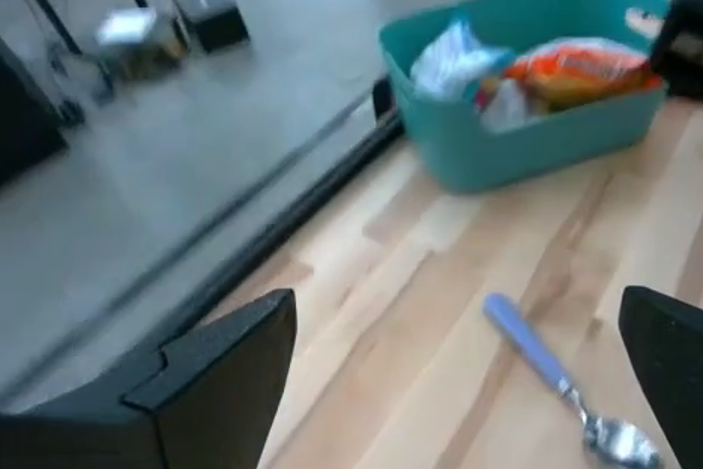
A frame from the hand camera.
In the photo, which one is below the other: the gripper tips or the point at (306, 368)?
In the photo, the point at (306, 368) is below the gripper tips.

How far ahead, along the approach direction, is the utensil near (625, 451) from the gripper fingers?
13.3 cm from the fingertips.

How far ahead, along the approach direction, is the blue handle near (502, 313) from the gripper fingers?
22.8 cm from the fingertips.

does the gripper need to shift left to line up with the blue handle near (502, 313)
No.

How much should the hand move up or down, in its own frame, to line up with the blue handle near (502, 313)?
Shift 13.6 cm down.

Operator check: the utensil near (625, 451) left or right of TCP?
My answer: right.

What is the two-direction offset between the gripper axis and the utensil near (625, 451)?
You'd move 11.8 cm right and 17.6 cm down.

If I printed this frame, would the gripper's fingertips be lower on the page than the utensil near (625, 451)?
No.

